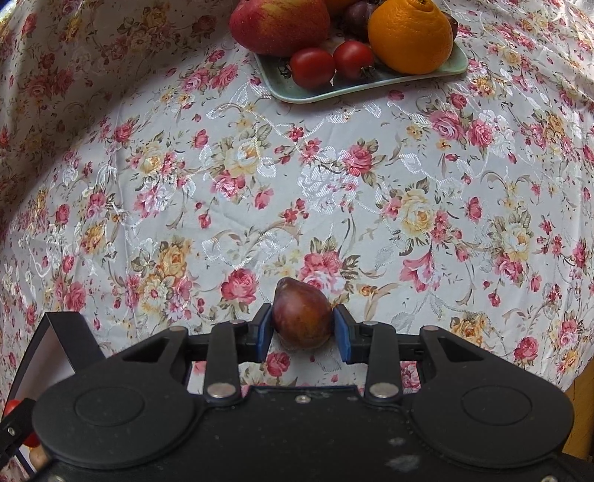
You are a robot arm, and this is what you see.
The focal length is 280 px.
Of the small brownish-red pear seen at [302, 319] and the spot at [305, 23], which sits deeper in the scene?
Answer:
The spot at [305, 23]
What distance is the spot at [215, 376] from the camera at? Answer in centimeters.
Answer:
~6.0 cm
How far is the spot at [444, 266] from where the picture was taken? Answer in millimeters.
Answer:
~161 mm
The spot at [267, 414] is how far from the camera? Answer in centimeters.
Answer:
~5.0 cm
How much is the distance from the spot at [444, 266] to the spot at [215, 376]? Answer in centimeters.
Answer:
~15.1 cm
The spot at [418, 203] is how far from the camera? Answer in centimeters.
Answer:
~16.8 cm
